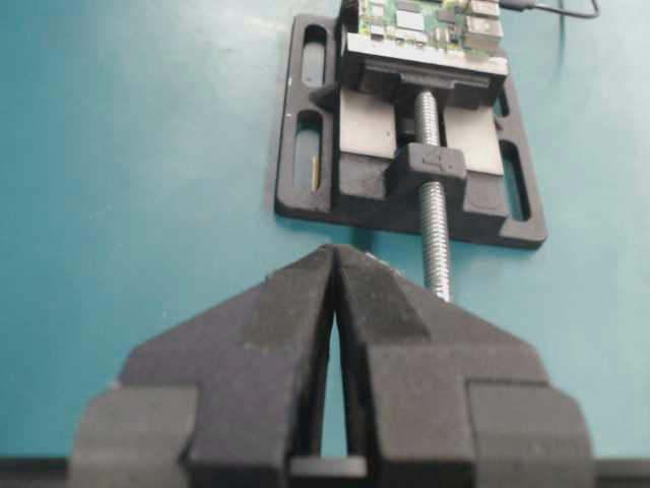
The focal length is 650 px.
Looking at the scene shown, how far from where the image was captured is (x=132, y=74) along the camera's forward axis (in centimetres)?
42.8

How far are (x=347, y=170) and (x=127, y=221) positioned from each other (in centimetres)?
12.6

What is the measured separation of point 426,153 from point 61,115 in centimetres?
22.1

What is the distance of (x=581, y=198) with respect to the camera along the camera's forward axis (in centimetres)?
43.0

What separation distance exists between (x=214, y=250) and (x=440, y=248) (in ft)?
0.40

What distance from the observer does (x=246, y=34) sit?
0.48m

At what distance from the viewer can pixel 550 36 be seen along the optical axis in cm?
54.8

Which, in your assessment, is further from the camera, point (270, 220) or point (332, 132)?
point (332, 132)

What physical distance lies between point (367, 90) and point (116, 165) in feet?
0.53

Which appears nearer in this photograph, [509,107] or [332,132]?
[332,132]

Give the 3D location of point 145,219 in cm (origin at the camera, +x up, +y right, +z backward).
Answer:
(1.2, -9.3, -35.8)

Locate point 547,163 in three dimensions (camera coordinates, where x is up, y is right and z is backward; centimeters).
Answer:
(5.3, 16.2, -44.6)

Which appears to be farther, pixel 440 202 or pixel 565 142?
pixel 565 142

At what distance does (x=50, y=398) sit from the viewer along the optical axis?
28.9cm

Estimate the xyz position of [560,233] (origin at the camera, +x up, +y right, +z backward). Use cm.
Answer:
(0.4, 15.5, -40.7)

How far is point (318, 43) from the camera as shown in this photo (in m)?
0.49

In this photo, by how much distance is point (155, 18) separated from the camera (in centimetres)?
46.8

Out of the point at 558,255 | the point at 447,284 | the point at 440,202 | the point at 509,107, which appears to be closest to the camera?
the point at 447,284

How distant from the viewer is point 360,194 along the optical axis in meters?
0.36

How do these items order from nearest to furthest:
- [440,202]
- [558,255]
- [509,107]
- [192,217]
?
[440,202] < [192,217] < [558,255] < [509,107]

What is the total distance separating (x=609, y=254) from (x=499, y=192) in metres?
0.09

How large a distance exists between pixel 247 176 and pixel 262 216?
0.03m

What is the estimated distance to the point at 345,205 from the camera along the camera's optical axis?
0.37 meters
